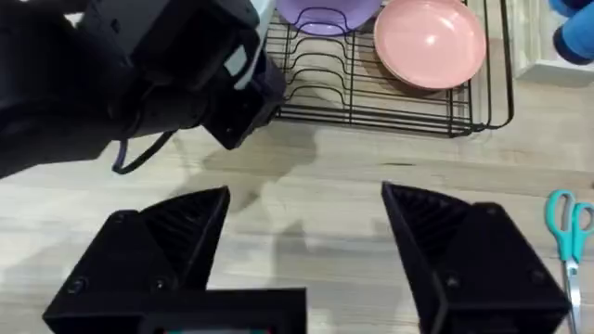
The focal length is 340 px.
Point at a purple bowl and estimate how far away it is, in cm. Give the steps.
Position in the image: (324, 14)
Endpoints: (283, 18), (369, 18)
Span in the image = 369 - 283 = 86 px
True span ~ 13.7 cm
Depth = focal length * true span / span in the image = 340 * 13.7 / 86 = 54.2 cm
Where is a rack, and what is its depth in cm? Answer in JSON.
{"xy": [372, 93], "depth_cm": 54.8}
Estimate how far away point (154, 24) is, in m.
0.181
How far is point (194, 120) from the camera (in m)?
0.265
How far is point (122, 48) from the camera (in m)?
0.190
